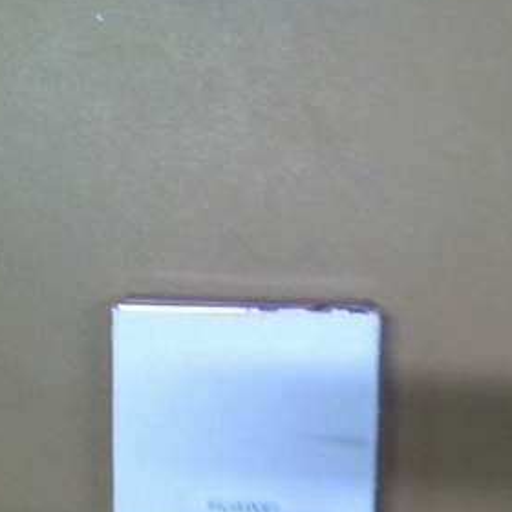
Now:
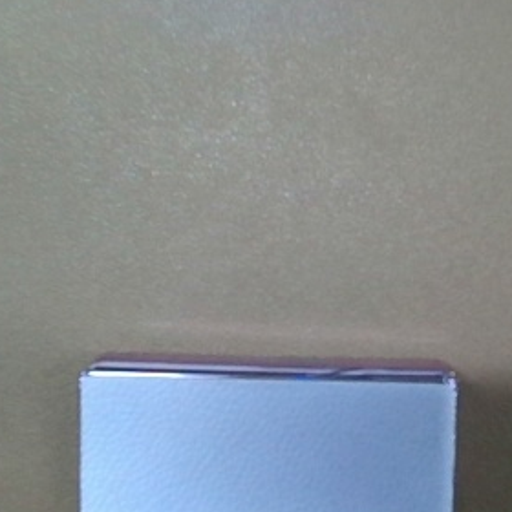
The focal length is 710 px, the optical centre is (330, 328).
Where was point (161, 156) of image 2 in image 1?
[168, 150]
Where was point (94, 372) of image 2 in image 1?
[122, 305]
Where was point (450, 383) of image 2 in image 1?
[374, 315]
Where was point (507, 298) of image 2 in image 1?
[420, 256]
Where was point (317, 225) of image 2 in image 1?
[282, 202]
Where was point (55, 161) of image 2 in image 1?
[89, 154]
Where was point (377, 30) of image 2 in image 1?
[326, 58]
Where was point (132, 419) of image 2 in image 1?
[149, 341]
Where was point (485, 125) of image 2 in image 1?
[405, 129]
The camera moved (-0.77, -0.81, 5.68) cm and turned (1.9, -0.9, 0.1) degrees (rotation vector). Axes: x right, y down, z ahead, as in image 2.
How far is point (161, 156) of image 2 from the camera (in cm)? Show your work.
Match in image 1: (168, 150)
Lens distortion: small
Without the rotation = (168, 150) rotated by (-1.9, 0.9, -0.1) degrees = (181, 176)
Parallax in x = 181 − 161 = 20 px
Pixels from centre = 181 − 330 = -149 px
Depth = (focal length × move right − pixels from centre × move ahead) / parallax = (710 × (-0.77) − (-149) × 5.68) / 20 = (-546.7 − (-846.32)) / 20 = 299.62 / 20 = 15.0 cm
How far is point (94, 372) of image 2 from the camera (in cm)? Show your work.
Match in image 1: (122, 305)
Lens distortion: small
Without the rotation = (122, 305) rotated by (-1.9, 0.9, -0.1) degrees = (134, 329)
Parallax in y = 329 − 372 = -43 px
Pixels from centre = 329 − 328 = 1 px
Depth = (focal length × move down − pixels from centre × move ahead) / parallax = (710 × (-0.81) − 1 × 5.68) / (-43) = (-575.1 − 5.68) / (-43) = -580.78 / (-43) = 13.5 cm
